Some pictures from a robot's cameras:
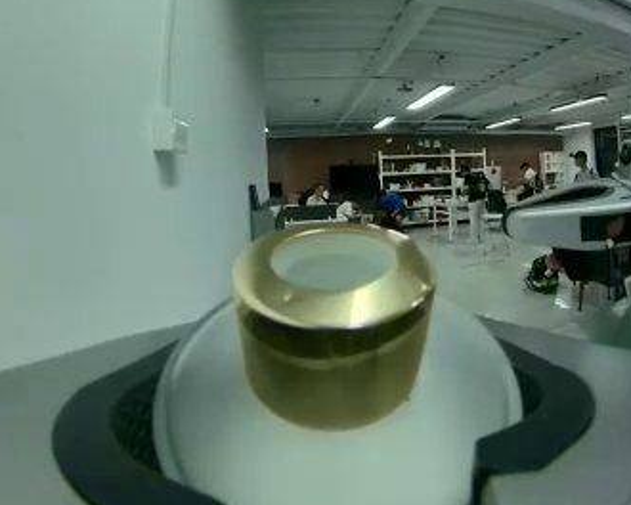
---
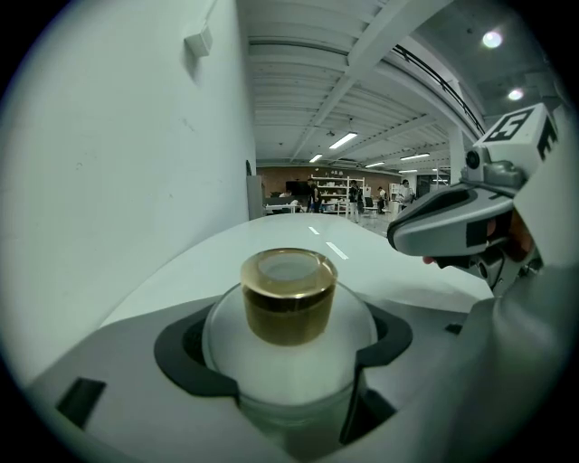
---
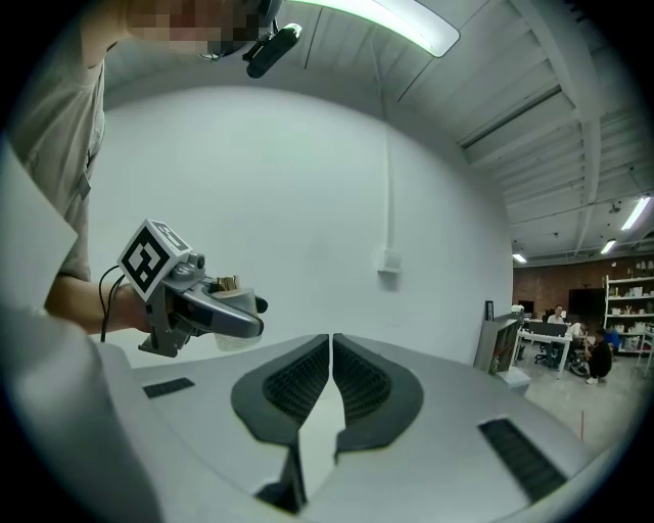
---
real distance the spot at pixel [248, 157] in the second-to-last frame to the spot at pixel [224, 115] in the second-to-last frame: 0.8 m
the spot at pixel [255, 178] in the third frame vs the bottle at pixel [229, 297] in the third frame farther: the spot at pixel [255, 178] in the third frame
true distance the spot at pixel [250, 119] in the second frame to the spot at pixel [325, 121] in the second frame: 2.1 m
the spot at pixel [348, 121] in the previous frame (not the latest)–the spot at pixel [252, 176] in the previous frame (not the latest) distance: 2.9 m
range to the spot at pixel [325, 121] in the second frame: 2.6 m
